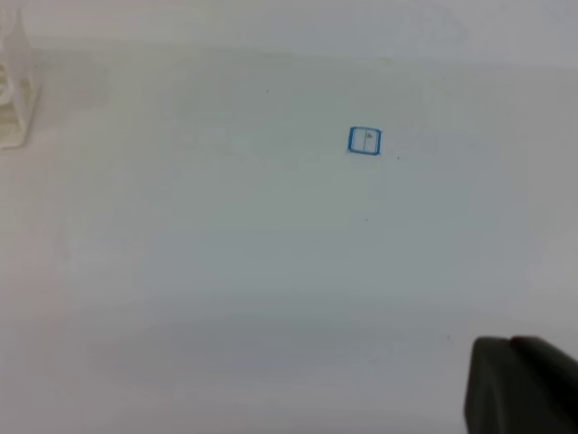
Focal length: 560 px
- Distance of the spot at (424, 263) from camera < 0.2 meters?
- no
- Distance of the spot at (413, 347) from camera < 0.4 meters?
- yes
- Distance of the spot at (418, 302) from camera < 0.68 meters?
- yes
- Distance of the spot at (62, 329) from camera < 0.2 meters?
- no
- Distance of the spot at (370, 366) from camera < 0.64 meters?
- yes
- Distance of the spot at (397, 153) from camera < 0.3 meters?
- no
